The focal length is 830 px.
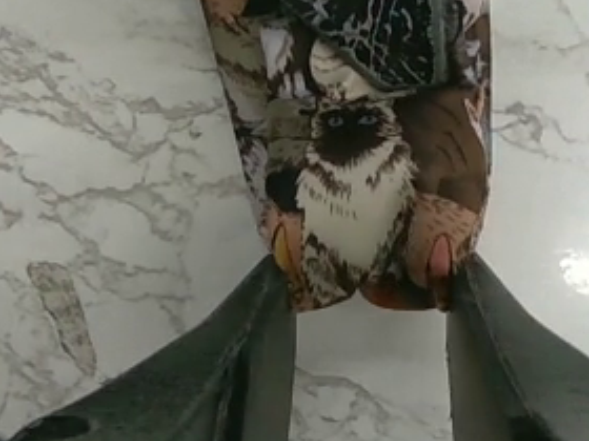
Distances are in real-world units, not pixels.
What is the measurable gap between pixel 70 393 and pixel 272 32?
0.09 m

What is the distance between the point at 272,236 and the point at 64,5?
0.07 m

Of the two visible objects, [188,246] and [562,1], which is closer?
[562,1]

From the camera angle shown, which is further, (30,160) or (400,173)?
(30,160)

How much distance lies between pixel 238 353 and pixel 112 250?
0.285 feet

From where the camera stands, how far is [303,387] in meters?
0.18

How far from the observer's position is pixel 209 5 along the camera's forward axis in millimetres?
160

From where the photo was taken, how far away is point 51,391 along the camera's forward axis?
0.19m

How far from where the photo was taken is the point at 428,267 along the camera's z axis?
136 millimetres

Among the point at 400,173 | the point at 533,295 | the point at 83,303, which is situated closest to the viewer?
the point at 400,173

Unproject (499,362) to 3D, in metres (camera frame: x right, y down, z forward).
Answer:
(0.023, 0.016, 0.093)

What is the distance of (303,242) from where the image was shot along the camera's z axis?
0.14 m

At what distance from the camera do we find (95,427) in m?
0.08

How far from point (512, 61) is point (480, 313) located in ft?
0.21

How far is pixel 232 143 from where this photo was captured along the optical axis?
0.559 ft

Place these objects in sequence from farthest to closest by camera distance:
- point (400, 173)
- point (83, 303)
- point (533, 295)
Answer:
point (83, 303), point (533, 295), point (400, 173)

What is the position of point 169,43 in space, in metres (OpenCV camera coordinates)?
(-0.025, -0.036, 0.170)

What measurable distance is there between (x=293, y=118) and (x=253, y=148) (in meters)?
0.01

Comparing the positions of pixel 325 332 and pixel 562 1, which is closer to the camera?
pixel 562 1

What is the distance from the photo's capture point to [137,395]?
0.09 metres

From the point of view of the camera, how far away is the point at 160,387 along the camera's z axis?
0.09 metres

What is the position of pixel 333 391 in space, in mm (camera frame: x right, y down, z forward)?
(8, 36, 175)
